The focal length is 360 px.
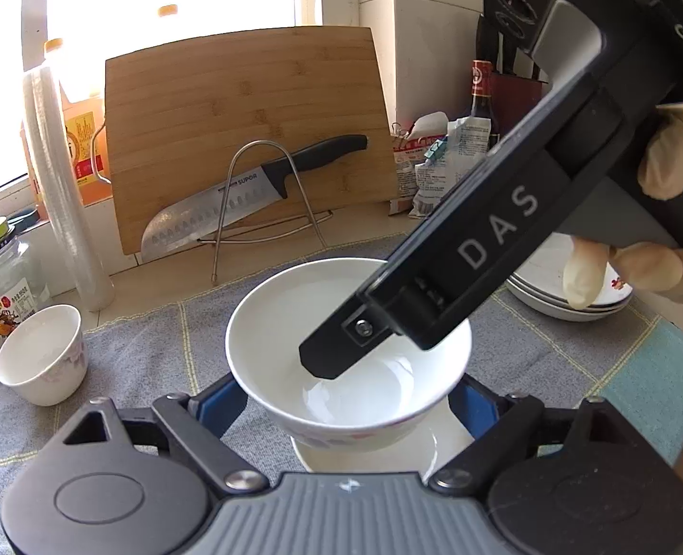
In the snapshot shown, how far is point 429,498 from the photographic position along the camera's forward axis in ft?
0.168

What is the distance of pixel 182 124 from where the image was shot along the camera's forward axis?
0.353m

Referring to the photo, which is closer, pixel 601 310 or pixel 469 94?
pixel 601 310

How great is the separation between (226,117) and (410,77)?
312 millimetres

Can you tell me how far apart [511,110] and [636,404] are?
0.472 m

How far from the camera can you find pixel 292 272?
0.185 m

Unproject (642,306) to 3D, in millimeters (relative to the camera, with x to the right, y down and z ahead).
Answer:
(360, 31, 313)

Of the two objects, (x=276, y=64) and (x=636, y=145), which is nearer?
(x=636, y=145)

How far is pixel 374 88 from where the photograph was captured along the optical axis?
0.420 m

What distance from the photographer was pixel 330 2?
1.535 ft

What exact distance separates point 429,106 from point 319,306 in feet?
1.618

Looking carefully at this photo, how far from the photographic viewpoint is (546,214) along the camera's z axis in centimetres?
6.1

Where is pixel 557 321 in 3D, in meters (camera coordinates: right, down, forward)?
(0.218, 0.042, 0.312)

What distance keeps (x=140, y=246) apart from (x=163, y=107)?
164 millimetres

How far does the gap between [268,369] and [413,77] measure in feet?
1.732

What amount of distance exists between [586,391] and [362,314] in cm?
25.7

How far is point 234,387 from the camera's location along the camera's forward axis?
0.127 m

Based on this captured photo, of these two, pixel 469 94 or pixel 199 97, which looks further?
pixel 469 94

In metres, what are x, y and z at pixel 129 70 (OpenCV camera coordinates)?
(-0.253, -0.248, 0.315)

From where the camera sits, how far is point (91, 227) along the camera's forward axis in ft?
1.263

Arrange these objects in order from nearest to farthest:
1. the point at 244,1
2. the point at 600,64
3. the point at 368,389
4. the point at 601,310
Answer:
the point at 600,64, the point at 368,389, the point at 601,310, the point at 244,1

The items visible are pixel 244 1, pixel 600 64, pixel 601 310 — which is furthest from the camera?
pixel 244 1

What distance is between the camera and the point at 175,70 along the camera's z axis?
336 mm
